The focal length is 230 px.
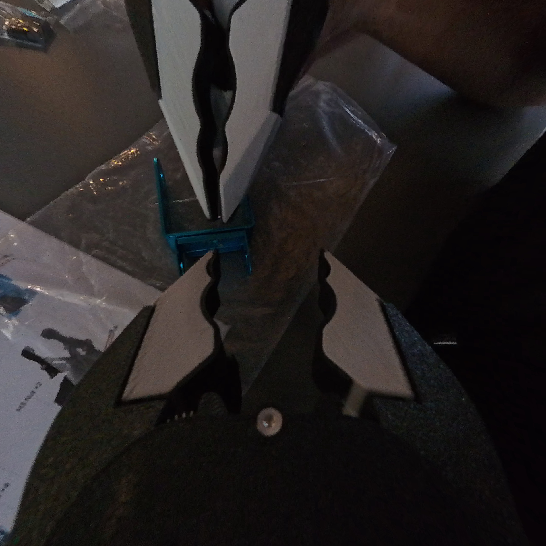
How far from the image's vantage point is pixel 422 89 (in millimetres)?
257

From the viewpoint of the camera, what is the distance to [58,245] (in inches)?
5.74

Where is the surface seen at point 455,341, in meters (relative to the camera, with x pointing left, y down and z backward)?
(-0.114, 0.043, -0.143)

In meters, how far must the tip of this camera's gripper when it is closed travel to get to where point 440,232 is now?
0.157

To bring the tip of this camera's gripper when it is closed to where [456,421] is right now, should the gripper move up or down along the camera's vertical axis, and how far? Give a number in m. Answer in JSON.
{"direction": "down", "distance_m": 0.050}

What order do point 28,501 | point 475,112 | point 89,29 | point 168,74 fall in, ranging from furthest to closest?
point 475,112, point 89,29, point 168,74, point 28,501

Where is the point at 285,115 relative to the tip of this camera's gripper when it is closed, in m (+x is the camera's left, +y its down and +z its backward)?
(-0.011, -0.132, -0.059)

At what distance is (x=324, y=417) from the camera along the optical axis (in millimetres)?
52

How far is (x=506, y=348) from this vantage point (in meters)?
0.118

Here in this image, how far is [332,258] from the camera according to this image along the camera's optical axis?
4.80 inches

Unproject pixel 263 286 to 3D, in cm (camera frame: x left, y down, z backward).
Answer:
(0.7, 0.9, -16.1)

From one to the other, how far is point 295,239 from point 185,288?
10.0 cm

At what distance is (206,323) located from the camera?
0.081 metres

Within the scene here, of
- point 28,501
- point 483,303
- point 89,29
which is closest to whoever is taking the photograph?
point 28,501

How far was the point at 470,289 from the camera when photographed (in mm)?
158

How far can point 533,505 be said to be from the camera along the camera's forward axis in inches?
4.43

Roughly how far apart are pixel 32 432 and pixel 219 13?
23.1cm

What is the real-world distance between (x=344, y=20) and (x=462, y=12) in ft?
0.319

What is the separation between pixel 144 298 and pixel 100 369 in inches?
3.36

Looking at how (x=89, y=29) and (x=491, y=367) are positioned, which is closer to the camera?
(x=491, y=367)

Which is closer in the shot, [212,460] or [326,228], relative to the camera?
[212,460]

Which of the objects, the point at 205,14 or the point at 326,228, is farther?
the point at 326,228

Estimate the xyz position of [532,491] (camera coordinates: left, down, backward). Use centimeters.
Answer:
(-12.7, 10.7, -11.2)

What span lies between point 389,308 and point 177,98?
0.459 ft

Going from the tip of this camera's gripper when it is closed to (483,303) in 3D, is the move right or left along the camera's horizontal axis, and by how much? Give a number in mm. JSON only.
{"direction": "right", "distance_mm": 134}

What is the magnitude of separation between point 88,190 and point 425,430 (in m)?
0.218

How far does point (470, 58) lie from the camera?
0.196 m
